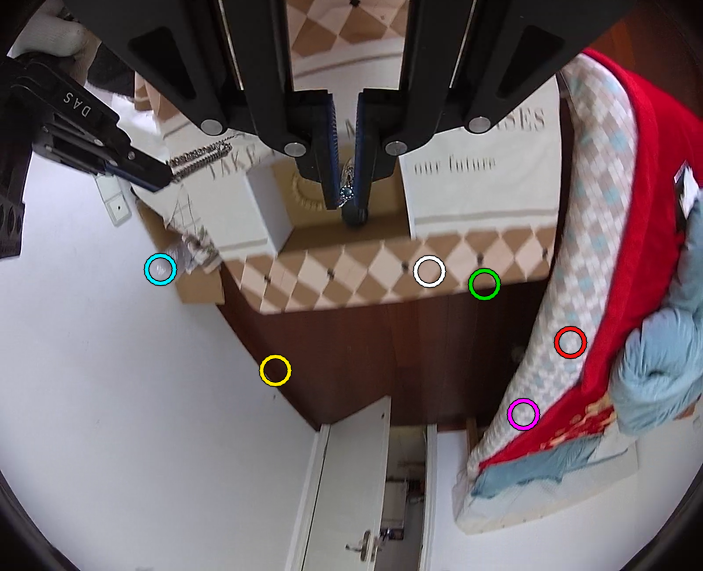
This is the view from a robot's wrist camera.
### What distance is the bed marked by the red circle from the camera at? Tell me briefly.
Approximately 451 millimetres.

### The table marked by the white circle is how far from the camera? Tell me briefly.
It's 415 millimetres away.

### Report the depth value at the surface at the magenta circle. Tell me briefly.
Roughly 689 millimetres.

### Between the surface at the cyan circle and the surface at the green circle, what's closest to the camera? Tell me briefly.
The surface at the green circle is closest.

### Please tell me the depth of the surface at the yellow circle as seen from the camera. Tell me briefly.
Its depth is about 1531 millimetres.

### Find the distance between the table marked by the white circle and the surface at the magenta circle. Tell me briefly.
My estimate is 729 millimetres.

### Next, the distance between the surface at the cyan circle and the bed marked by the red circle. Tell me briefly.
Around 1219 millimetres, point to point.

